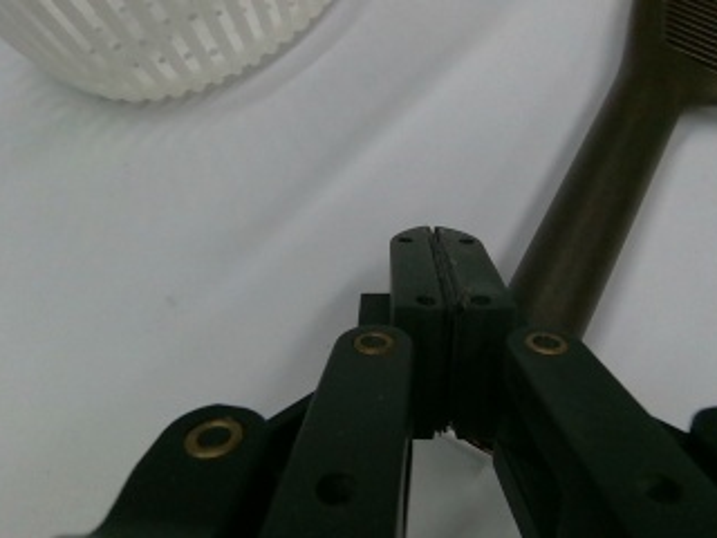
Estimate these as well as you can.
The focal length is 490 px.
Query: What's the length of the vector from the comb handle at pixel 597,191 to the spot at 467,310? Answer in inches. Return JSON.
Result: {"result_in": 2.3}
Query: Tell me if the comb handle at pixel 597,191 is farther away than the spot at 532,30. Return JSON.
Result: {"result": false}
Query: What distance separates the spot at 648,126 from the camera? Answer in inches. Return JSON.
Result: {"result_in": 4.6}
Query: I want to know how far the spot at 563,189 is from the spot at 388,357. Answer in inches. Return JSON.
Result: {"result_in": 2.9}
